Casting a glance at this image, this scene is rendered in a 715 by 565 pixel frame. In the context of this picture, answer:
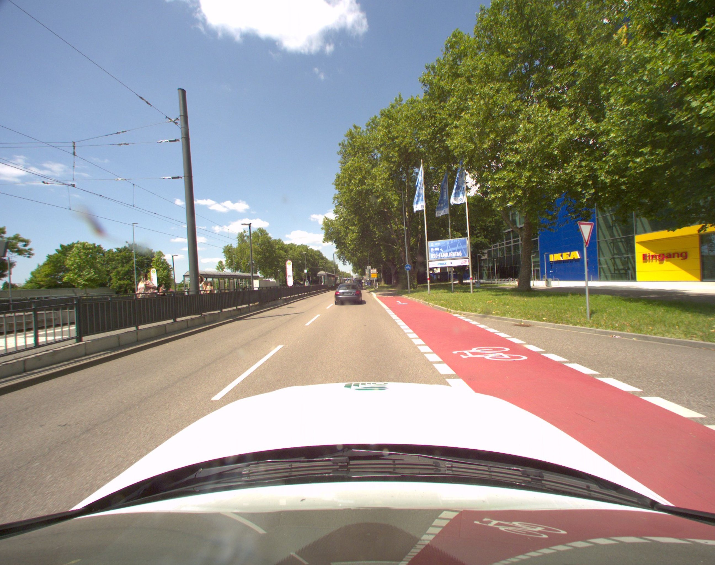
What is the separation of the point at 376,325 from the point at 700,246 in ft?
115

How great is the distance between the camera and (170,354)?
5983mm

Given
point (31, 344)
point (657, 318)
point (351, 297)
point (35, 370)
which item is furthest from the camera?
point (351, 297)

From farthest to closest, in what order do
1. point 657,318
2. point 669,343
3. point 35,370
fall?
1. point 657,318
2. point 669,343
3. point 35,370

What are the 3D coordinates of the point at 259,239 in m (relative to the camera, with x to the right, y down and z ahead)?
(-29.51, -11.73, 77.05)

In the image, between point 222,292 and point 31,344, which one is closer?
point 31,344

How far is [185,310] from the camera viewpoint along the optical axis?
358 inches

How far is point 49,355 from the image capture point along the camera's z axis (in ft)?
16.2

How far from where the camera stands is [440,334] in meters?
7.34

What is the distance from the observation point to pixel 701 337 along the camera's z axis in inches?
226

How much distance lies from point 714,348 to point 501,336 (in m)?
3.81

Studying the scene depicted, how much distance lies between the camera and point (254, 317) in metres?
12.0

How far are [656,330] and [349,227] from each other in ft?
98.7

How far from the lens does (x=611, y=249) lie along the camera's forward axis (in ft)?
201

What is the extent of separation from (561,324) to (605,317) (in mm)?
1716

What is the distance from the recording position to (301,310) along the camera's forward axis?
49.3 ft

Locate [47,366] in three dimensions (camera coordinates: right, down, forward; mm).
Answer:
(-5675, 1522, 4814)

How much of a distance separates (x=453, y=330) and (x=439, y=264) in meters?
14.4

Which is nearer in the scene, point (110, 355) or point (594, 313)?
point (110, 355)

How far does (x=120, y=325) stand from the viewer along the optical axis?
259 inches

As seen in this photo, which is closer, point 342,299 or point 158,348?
point 158,348

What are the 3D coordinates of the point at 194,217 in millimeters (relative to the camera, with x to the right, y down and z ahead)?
(-6460, -2389, 10252)

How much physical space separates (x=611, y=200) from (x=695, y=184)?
470cm
